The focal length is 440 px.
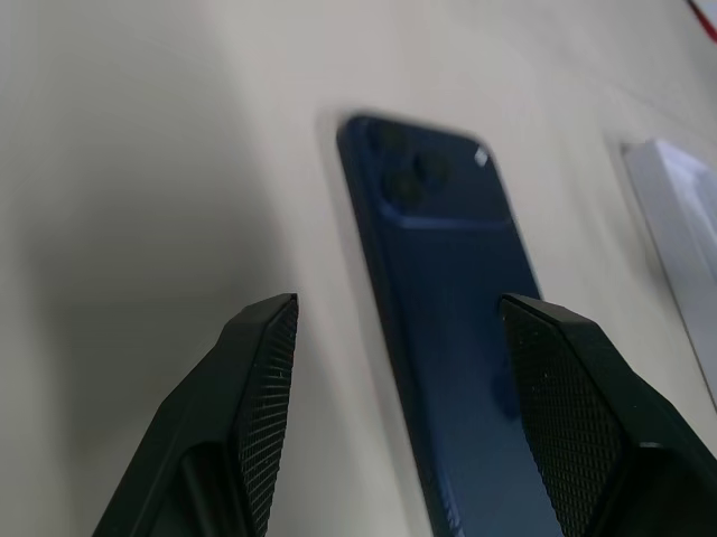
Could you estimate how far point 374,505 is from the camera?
0.110 metres

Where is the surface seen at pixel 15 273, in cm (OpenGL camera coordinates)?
(-6.8, -0.1, -8.5)

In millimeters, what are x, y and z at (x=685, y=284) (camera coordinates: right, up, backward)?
(196, -8, -261)

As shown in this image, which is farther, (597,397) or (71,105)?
(71,105)

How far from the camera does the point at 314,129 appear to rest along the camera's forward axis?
0.458ft

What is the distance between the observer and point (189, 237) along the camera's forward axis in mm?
106

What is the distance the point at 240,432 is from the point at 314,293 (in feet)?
0.203

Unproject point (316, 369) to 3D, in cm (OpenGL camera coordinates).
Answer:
(-1.1, -2.6, -11.3)

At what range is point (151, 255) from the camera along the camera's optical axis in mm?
99

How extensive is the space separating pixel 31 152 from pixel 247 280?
0.054 meters

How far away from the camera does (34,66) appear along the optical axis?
0.099m

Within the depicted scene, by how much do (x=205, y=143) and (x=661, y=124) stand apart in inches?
14.40

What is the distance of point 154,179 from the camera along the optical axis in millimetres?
107

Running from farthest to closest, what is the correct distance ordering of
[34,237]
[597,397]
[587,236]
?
[587,236]
[34,237]
[597,397]

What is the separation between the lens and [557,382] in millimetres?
75

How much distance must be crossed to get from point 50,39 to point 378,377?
11.8 centimetres

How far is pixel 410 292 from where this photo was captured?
0.438ft

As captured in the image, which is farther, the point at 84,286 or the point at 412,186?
the point at 412,186

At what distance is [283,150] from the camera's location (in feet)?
0.431

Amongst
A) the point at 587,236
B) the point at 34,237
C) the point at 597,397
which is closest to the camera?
the point at 597,397

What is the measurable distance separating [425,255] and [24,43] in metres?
0.117

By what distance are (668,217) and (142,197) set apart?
300 mm

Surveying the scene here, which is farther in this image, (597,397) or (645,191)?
(645,191)
